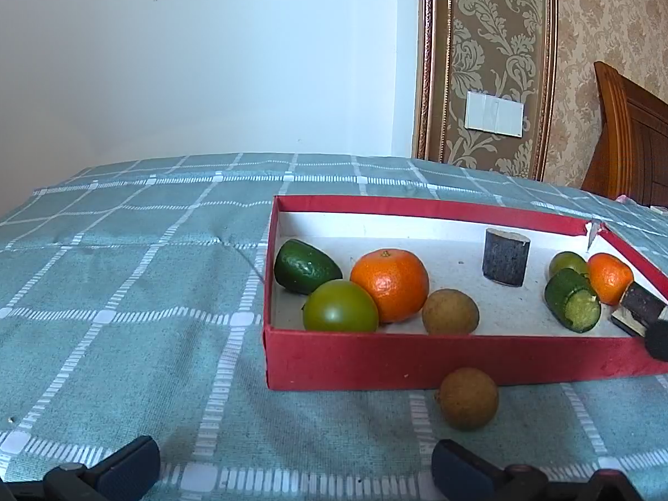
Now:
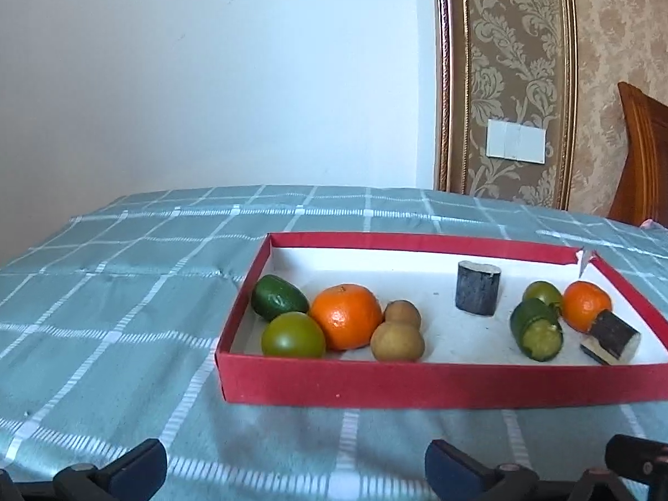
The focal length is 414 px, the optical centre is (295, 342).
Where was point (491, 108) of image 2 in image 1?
[470, 81]
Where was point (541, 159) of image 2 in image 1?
[518, 133]
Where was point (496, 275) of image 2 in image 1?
[527, 244]
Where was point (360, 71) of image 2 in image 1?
[338, 39]
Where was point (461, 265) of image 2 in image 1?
[491, 233]
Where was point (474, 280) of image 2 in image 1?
[507, 248]
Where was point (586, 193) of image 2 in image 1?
[560, 168]
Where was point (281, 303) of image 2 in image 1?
[312, 271]
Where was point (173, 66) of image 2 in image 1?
[142, 32]
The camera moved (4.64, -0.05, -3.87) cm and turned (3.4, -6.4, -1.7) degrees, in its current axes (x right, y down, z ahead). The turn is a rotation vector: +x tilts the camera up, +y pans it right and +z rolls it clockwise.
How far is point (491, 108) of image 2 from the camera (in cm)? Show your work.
Match in image 1: (470, 81)
Lens distortion: too large to triangulate
Estimated depth ≈ 74.2 cm
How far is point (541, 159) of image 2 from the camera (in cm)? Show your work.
Match in image 1: (518, 133)
Lens distortion: too large to triangulate
Estimated depth ≈ 80.9 cm
